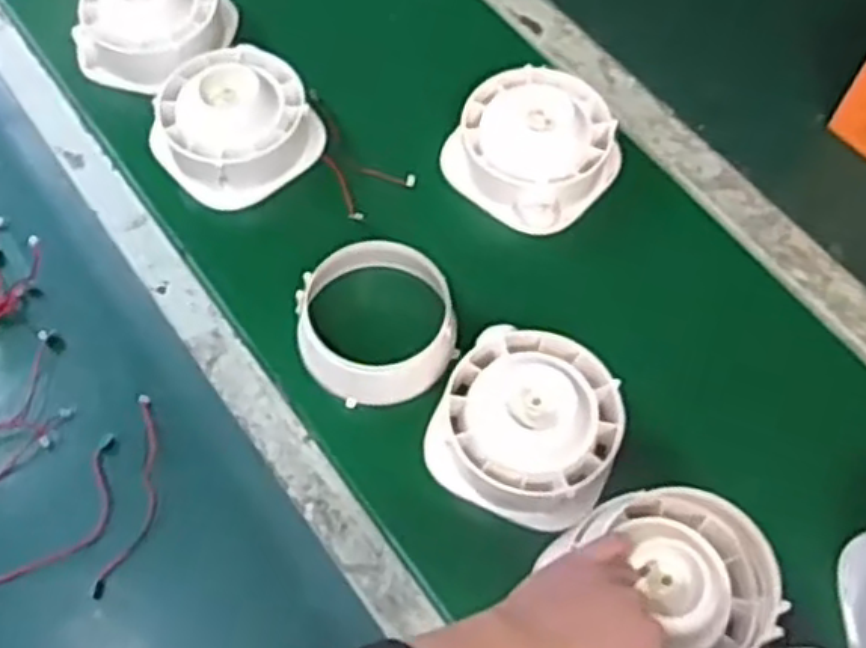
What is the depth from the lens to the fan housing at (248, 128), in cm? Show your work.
Opposite edges: (166, 173), (303, 81)
Actual size parallel to the image plane ~ 14.6 cm
Apparent size = sqrt((303 - 166)**2 + (173 - 81)**2) = 165 px
Focal length ~ 960 px
Depth = focal length * actual size / apparent size = 960 * 14.6 / 165 = 84.9 cm
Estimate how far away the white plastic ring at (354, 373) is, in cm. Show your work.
Opposite edges: (375, 239), (375, 407)
Actual size parallel to the image plane ~ 13.3 cm
Apparent size = 407 - 239 = 168 px
Depth = focal length * actual size / apparent size = 960 * 13.3 / 168 = 76.0 cm
